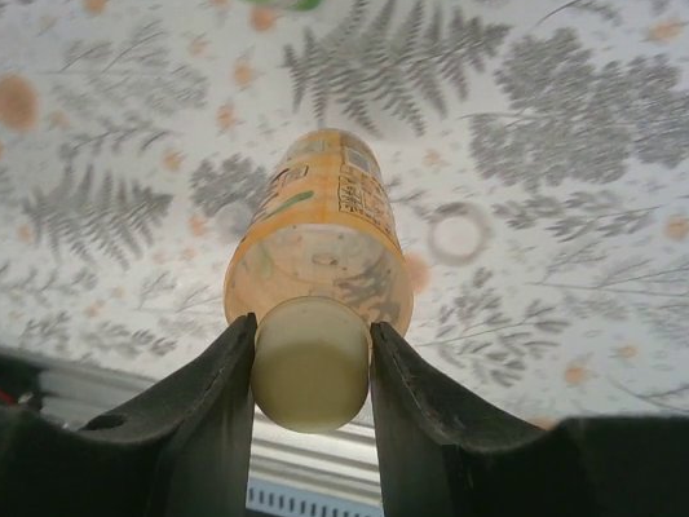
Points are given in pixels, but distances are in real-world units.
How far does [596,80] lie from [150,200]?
0.35 m

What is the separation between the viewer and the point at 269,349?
0.427ft

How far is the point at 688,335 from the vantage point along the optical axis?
383 mm

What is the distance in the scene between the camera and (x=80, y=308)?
0.49 meters

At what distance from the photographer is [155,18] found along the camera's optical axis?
383 mm

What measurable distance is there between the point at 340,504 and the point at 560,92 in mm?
413

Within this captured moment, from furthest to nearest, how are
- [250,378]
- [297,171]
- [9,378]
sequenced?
[9,378] → [297,171] → [250,378]

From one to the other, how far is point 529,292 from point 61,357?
457 millimetres

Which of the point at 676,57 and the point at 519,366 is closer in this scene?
the point at 676,57

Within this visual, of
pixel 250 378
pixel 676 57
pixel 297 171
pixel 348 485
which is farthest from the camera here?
pixel 348 485

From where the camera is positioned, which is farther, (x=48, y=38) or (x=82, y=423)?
(x=82, y=423)

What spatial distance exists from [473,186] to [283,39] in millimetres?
176

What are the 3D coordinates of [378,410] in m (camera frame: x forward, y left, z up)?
(0.123, -0.008, -0.037)

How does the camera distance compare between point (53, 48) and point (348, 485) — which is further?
point (348, 485)

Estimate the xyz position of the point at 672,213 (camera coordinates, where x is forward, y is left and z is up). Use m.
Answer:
(0.359, -0.226, 0.031)

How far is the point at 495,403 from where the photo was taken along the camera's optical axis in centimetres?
43.0

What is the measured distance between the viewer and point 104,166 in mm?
432

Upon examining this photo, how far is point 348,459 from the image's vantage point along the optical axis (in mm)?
479

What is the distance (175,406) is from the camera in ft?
0.27

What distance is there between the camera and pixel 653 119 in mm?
343

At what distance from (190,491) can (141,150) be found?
1.321 feet

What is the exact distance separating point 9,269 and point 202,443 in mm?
520

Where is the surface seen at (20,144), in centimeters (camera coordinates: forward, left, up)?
(44.1, 29.2, 10.3)
